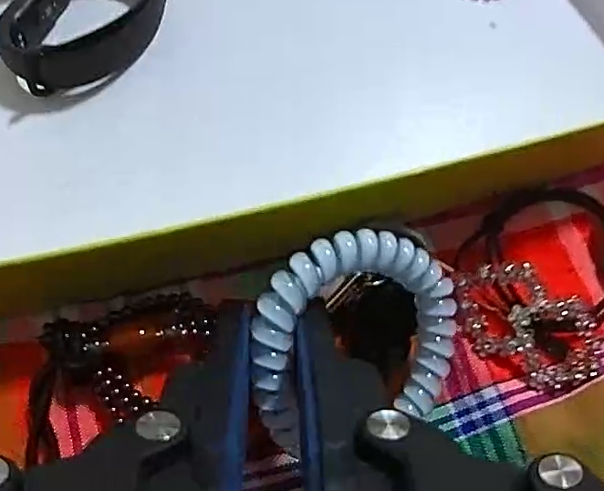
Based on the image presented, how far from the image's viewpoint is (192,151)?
166 millimetres

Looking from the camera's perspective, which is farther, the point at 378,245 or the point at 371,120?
the point at 371,120

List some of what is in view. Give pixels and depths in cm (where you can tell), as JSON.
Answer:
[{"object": "charm", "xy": [561, 219], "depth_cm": 16.8}, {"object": "dark bead bracelet", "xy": [114, 347]}, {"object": "black wristband", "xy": [82, 23]}, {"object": "light blue coil hair tie", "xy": [360, 301]}, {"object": "shallow yellow-green box", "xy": [187, 237], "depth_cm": 12.4}]

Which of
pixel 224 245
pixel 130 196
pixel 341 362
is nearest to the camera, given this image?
pixel 341 362

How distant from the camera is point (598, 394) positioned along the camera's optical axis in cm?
14.2

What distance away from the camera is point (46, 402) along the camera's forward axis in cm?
12.9

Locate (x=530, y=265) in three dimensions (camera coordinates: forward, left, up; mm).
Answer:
(146, -63, -7)

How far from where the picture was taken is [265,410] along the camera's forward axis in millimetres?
116

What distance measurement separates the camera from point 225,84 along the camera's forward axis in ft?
0.584

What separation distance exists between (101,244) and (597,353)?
0.135 meters

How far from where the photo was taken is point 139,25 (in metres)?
0.173

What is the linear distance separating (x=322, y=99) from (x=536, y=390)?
11.1cm

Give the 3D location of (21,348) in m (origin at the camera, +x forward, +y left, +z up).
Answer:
(0.136, 0.074, -0.030)

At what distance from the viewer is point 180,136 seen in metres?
0.168

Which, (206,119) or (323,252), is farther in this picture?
(206,119)

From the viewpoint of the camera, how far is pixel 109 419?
0.131 metres

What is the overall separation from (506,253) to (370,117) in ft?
0.200
